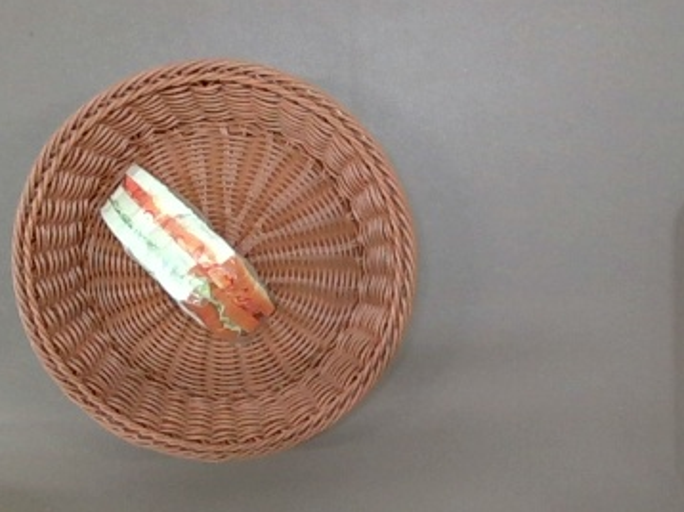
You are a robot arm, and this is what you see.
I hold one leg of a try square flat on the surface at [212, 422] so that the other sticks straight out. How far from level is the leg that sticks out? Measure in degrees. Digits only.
31

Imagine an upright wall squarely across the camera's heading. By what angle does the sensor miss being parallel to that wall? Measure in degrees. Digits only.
85

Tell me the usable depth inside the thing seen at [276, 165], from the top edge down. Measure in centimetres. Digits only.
5

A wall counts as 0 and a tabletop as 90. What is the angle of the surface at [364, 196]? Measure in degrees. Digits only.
37

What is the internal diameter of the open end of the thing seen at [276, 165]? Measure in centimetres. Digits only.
27

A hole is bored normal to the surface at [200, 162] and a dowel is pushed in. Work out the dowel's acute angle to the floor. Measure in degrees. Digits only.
89

